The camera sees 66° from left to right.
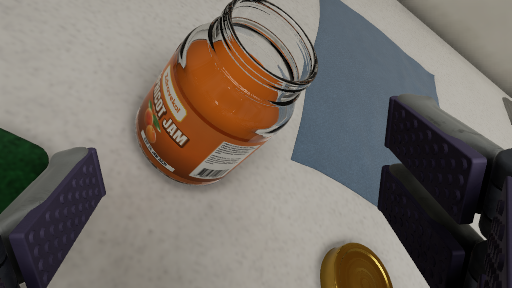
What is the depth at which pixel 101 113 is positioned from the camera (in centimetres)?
23.5

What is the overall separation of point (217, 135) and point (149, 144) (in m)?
0.050

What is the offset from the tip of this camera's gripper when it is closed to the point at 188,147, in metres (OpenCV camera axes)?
(-0.032, -0.008, 0.079)

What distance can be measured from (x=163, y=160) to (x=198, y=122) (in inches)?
1.71

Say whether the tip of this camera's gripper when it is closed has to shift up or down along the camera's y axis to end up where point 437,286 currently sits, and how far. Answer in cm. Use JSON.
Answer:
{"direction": "down", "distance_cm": 2.9}

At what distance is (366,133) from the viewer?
0.395 metres

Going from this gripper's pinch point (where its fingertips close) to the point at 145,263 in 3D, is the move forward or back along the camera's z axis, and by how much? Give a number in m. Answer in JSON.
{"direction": "forward", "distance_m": 0.077}

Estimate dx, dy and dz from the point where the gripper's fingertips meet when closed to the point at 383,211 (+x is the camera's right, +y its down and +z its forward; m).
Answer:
(0.050, 0.015, 0.013)

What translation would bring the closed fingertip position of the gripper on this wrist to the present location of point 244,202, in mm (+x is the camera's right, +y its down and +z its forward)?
(-4, 30, 135)

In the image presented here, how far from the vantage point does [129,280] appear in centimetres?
19.8

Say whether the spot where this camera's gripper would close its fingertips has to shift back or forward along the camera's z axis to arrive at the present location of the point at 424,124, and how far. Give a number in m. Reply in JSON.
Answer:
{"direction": "back", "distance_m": 0.022}

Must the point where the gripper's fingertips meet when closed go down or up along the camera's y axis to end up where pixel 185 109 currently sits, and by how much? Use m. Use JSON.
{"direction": "up", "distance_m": 0.027}

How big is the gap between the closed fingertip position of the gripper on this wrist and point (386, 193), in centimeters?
5.1

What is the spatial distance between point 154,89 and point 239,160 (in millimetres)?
62

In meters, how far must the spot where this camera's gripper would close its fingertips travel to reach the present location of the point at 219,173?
0.105

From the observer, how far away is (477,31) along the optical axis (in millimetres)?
678

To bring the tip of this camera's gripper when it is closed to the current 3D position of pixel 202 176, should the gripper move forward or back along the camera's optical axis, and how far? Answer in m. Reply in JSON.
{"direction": "forward", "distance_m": 0.101}

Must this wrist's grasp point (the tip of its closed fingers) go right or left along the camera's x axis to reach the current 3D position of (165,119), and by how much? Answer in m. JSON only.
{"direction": "left", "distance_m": 0.044}

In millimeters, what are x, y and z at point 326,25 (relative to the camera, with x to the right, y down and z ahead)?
(83, -140, 461)

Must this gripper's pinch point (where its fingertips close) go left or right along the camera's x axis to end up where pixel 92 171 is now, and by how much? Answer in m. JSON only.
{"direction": "left", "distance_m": 0.049}
